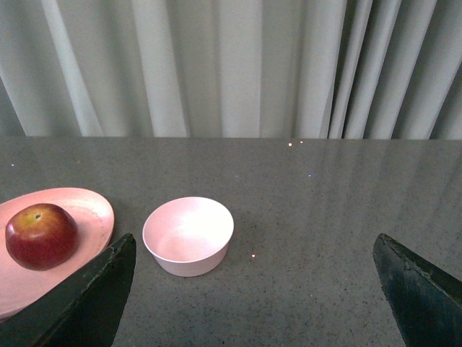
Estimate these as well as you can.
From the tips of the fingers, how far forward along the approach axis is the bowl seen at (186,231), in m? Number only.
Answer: 0.260
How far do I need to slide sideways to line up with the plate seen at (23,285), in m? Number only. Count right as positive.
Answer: -0.267
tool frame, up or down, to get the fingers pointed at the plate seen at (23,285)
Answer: down
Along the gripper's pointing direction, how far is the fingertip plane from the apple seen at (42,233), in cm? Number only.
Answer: 19.6
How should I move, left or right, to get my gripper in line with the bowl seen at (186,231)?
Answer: left
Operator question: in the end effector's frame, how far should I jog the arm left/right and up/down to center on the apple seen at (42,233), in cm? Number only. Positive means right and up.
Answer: [-24.5, -16.9]
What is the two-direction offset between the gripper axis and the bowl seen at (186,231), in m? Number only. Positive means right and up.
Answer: [-0.077, -0.220]
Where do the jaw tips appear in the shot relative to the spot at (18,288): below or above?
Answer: above
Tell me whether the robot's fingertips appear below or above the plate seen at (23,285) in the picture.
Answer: above
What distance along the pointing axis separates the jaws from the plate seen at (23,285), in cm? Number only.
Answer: 16.2
